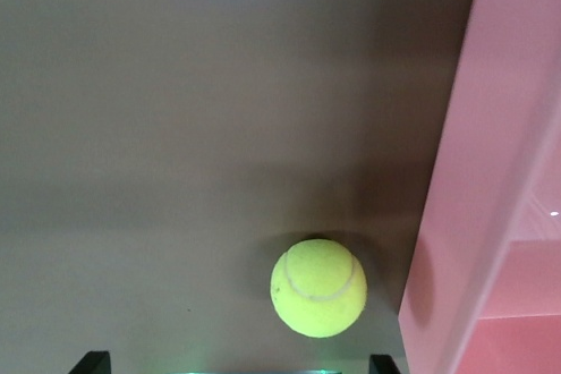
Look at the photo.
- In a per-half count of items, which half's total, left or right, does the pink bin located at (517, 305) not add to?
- left
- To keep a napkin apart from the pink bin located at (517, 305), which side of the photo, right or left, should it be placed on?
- left
